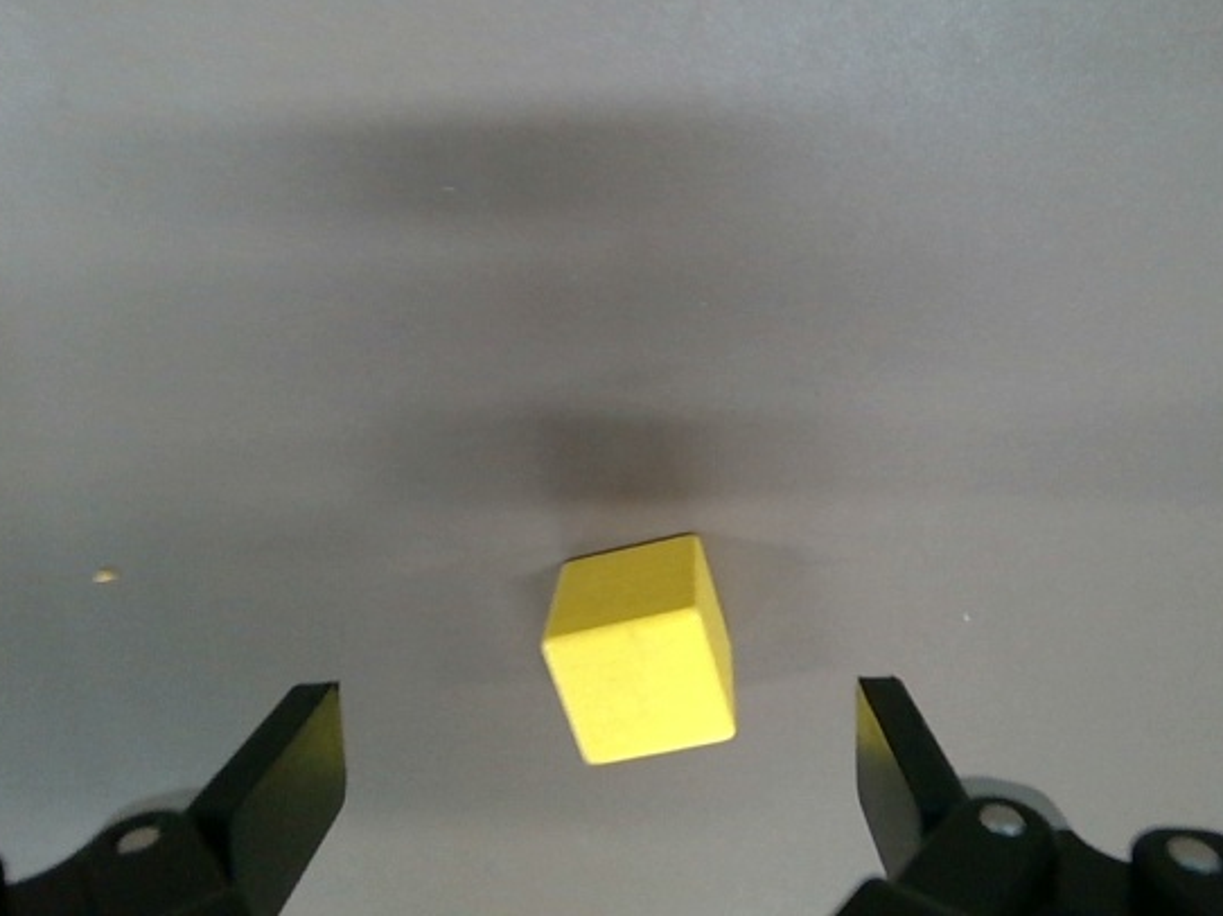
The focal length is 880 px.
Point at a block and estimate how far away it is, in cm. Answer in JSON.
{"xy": [637, 648], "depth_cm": 26.1}
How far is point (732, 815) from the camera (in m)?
0.34
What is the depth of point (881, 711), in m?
0.13
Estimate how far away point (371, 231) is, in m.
0.28
